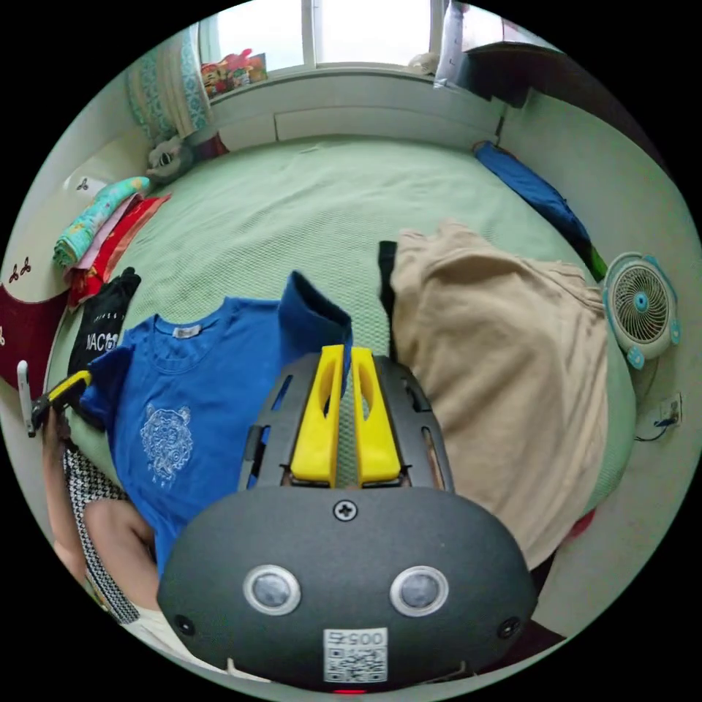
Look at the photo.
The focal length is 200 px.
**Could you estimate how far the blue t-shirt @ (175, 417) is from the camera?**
24.4 centimeters

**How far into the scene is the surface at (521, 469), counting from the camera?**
9.4 centimeters

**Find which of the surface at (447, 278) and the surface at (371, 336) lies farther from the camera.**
The surface at (371, 336)

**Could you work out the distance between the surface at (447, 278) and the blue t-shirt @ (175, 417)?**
39.5 centimeters

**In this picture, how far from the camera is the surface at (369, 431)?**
7.4 centimeters

